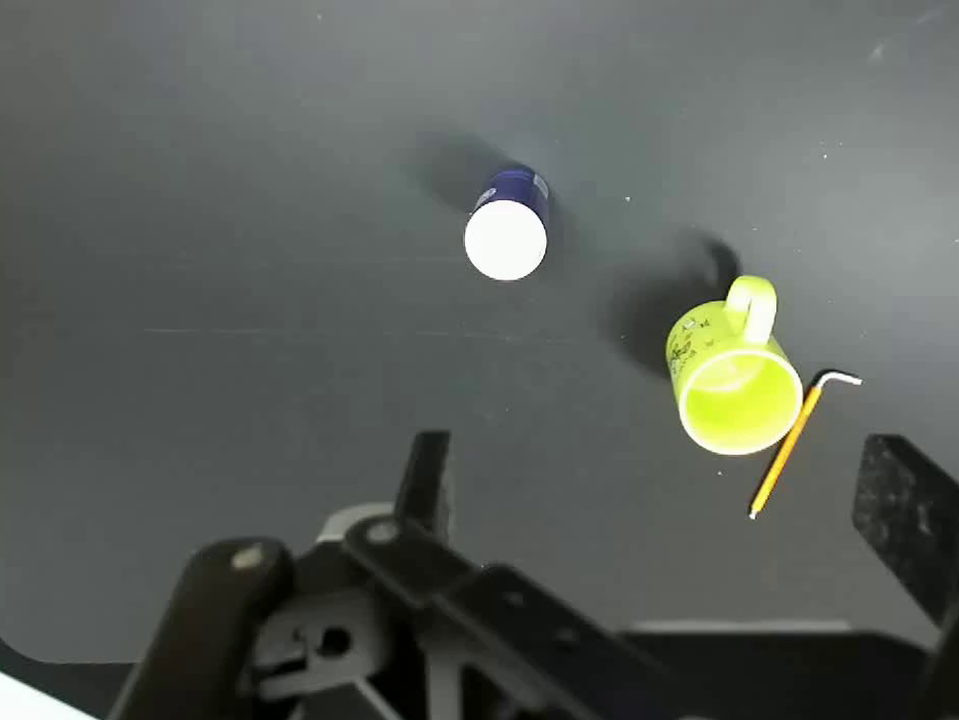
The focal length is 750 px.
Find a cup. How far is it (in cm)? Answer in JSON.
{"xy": [735, 378], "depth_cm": 60.8}
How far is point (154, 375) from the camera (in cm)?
66.9
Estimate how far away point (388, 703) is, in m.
0.111
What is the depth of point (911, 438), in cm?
65.5
